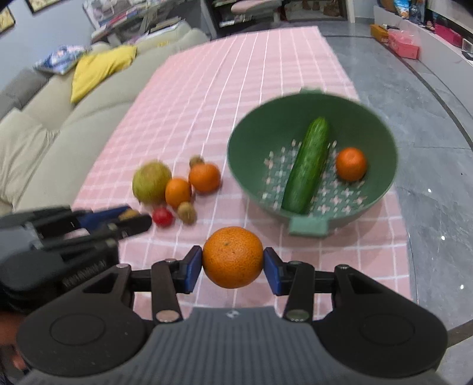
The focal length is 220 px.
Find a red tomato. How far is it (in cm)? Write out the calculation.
Pixel: (163, 217)
Endpoints: (154, 209), (170, 225)
Size in pixels = sqrt((170 - 154)^2 + (225 - 209)^2) = 23 px
Physical size: about 3.2 cm
Depth = focal length * physical size / size in pixels = 220 * 3.2 / 23 = 30.6 cm
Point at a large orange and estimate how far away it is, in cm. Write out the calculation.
Pixel: (178, 193)
Endpoints: (178, 177), (178, 207)
Size in pixels = 207 - 177 = 30 px
Physical size: about 4.1 cm
Depth = focal length * physical size / size in pixels = 220 * 4.1 / 30 = 30.1 cm
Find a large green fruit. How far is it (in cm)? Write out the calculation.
Pixel: (151, 178)
Endpoints: (144, 203), (157, 160)
Size in pixels = sqrt((157 - 144)^2 + (203 - 160)^2) = 45 px
Physical size: about 6.7 cm
Depth = focal length * physical size / size in pixels = 220 * 6.7 / 45 = 32.8 cm
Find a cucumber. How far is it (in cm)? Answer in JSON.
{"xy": [309, 165], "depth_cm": 25.4}
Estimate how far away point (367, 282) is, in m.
0.07
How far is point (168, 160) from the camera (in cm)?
39.6
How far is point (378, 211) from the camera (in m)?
0.24
